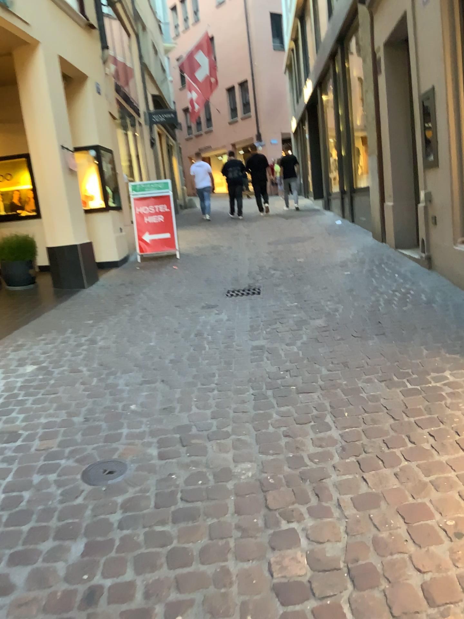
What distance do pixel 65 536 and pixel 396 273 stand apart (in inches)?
157

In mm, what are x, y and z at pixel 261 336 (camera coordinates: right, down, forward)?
(218, 241, 3719)

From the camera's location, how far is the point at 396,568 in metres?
1.50

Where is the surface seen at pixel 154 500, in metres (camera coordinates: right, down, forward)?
(-0.29, 0.75, 1.95)

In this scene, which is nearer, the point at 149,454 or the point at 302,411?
the point at 149,454

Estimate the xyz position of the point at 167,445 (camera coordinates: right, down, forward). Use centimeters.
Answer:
(-29, 65, 235)

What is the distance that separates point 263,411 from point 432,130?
3.03 m

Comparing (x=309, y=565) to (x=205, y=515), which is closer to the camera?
(x=309, y=565)

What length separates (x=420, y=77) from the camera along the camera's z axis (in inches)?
171

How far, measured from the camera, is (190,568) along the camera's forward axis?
160 centimetres

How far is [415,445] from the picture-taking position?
2.06m

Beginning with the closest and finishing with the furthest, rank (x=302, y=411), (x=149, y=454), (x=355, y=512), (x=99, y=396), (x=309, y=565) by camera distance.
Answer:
1. (x=309, y=565)
2. (x=355, y=512)
3. (x=149, y=454)
4. (x=302, y=411)
5. (x=99, y=396)

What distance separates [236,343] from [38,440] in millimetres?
1547

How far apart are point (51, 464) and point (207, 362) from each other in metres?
1.29

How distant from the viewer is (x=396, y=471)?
1923 millimetres

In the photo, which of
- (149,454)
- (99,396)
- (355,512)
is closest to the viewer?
(355,512)

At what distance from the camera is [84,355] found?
12.0ft

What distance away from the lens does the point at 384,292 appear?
4.35 metres

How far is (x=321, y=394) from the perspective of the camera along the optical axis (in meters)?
2.68

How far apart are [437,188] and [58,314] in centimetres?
360

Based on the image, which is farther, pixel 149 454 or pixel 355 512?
pixel 149 454

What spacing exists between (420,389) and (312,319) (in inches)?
58.1

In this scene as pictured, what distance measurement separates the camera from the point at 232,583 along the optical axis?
1531 mm
